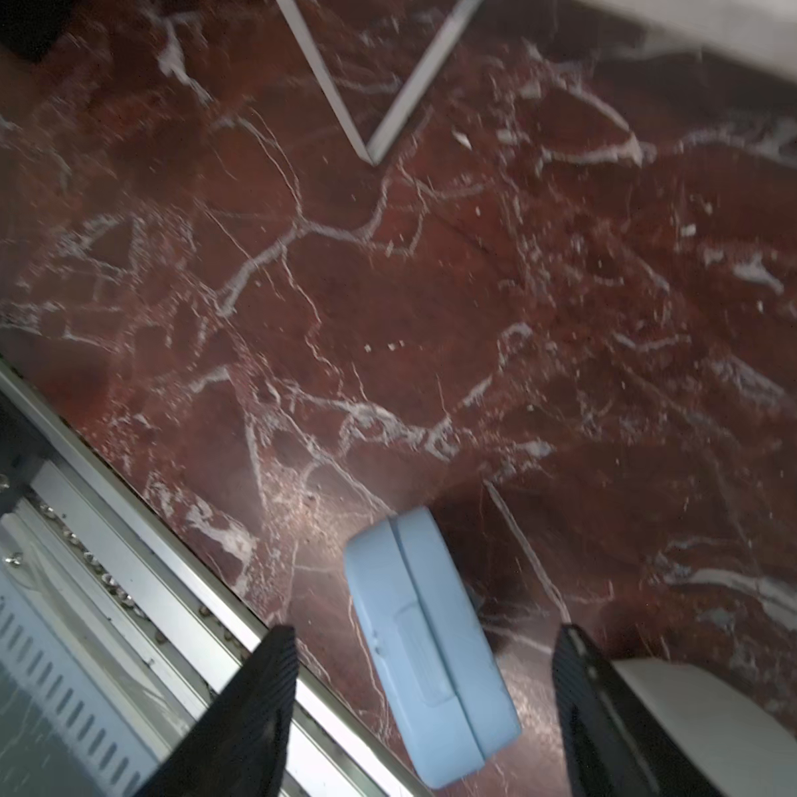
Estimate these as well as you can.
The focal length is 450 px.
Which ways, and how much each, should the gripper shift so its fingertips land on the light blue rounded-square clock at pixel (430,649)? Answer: Approximately 2 mm right, 55 mm down and 39 mm forward.
